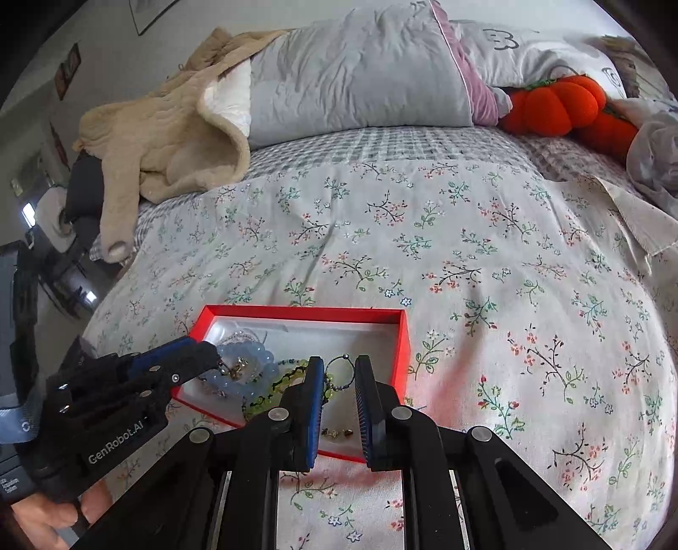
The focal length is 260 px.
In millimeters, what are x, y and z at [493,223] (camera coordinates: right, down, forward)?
(192, -94, 278)

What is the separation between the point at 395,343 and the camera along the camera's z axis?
0.157m

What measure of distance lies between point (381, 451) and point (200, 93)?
2.904 feet

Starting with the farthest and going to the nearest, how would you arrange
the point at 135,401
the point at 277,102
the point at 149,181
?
the point at 149,181
the point at 277,102
the point at 135,401

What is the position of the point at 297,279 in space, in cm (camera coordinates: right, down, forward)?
(-4.6, -2.0, 28.2)

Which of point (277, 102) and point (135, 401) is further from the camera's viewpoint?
point (277, 102)

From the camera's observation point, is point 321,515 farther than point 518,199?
No

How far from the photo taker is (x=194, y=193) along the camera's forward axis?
509 mm

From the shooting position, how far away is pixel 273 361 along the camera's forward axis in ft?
0.580

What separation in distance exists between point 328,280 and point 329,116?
498 mm

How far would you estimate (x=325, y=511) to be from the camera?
13.2 cm

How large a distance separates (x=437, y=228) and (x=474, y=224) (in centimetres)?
4.9

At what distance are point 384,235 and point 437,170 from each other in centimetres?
13.1

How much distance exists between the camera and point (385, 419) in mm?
73

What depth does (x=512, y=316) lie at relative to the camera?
0.185 meters

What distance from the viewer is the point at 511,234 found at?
26.3 cm

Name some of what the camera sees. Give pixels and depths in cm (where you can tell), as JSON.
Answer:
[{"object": "pale blue bead bracelet", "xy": [257, 351]}, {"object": "green woven bracelet", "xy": [263, 402]}, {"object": "thin wire ring", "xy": [340, 372]}, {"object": "red box", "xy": [304, 312], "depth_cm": 18.3}]

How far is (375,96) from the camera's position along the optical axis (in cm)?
45.5
